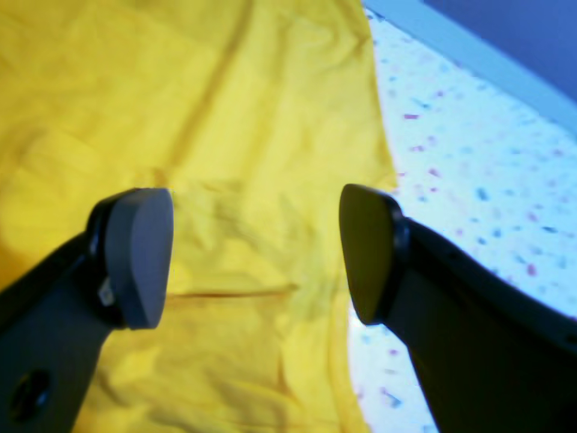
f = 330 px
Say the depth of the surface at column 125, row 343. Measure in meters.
about 0.189 m
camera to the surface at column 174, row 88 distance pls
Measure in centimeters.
about 25.1 cm
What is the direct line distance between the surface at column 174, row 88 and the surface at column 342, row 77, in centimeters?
about 16.5 cm
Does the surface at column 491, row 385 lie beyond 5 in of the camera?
no
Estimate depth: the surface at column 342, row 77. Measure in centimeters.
about 32.8 cm
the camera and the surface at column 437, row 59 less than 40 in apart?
yes
